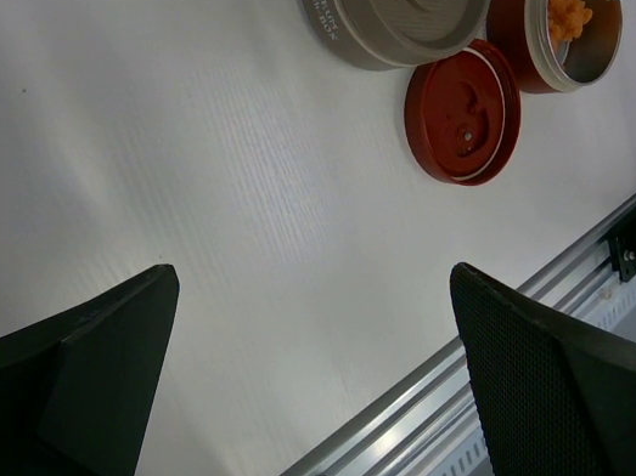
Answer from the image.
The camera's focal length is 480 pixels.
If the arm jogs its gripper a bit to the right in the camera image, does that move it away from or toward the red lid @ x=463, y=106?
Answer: Toward
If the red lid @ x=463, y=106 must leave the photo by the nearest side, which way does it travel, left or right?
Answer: Right
